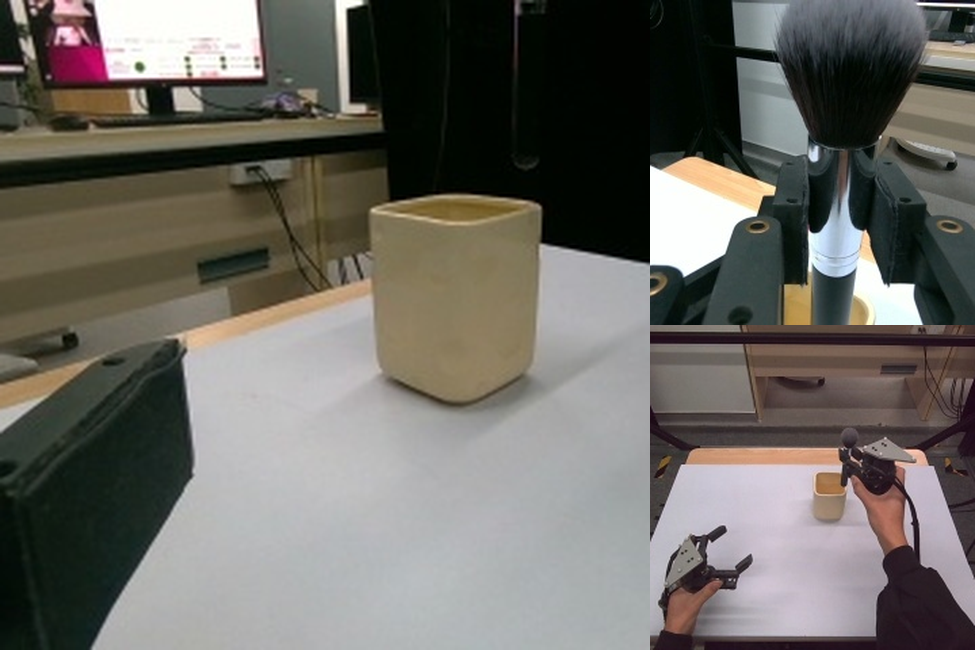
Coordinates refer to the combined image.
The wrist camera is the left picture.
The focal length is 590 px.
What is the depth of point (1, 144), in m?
1.098
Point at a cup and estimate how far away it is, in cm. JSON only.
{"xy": [456, 294], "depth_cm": 31.4}
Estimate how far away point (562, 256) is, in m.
0.664
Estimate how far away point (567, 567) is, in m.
0.225
